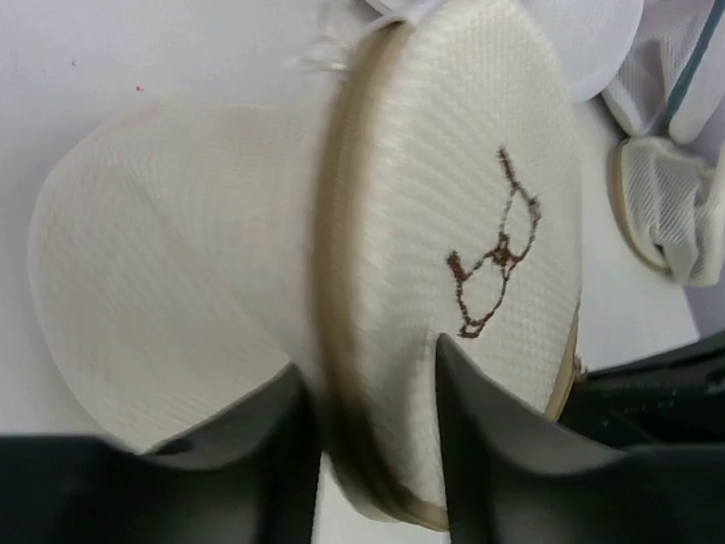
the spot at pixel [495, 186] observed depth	16 cm
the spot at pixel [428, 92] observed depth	12 cm
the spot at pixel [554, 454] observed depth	7 cm
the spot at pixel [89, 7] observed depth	27 cm
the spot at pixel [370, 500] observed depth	13 cm
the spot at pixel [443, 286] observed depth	14 cm
